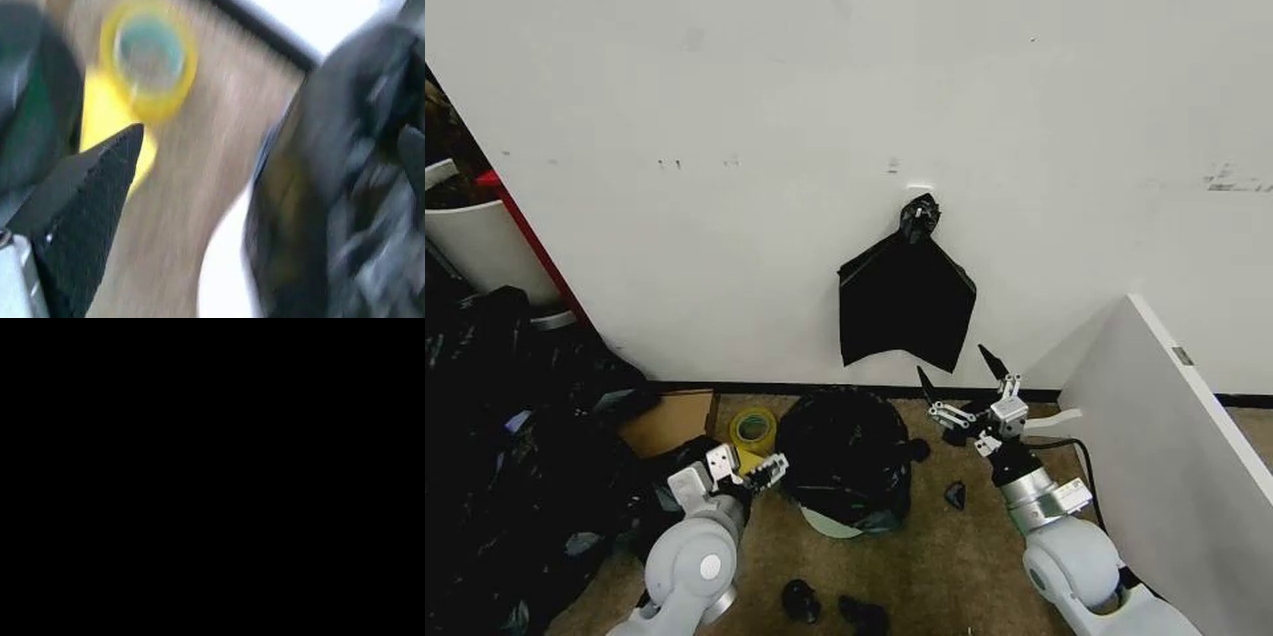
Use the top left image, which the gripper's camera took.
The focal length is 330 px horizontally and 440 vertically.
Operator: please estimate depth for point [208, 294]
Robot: Point [208, 294] sits about 40.6 cm away.
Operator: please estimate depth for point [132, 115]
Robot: Point [132, 115] sits about 41.4 cm away.
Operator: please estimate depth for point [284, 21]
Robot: Point [284, 21] sits about 48.4 cm away.
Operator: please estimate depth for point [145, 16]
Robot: Point [145, 16] sits about 44.6 cm away.
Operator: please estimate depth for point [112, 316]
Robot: Point [112, 316] sits about 37.4 cm away.
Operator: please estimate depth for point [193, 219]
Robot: Point [193, 219] sits about 43.3 cm away.
